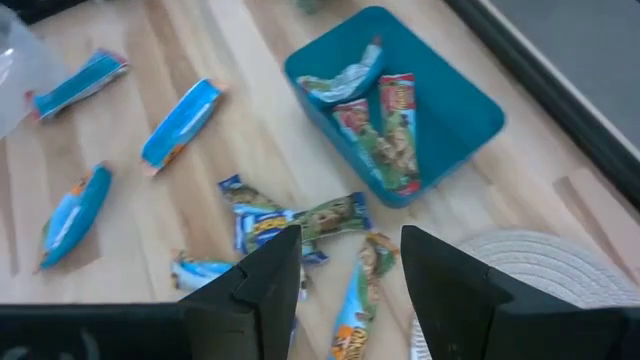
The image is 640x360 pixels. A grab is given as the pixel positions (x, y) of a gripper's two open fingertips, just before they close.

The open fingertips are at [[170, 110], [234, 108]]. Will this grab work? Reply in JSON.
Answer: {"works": true}

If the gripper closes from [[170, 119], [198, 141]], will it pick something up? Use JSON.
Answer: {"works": true}

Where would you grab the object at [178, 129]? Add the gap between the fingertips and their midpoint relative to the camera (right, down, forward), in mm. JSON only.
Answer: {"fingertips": [[178, 97], [219, 132]], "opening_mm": 78, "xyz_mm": [-146, -81, 386]}

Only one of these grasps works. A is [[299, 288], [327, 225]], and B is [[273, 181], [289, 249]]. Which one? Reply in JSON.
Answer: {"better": "B", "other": "finger_hits_object"}

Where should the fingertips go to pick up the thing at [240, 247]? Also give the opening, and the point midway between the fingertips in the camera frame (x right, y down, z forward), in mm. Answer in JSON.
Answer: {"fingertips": [[287, 246], [296, 206]], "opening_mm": 41, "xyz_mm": [-29, 43, 321]}

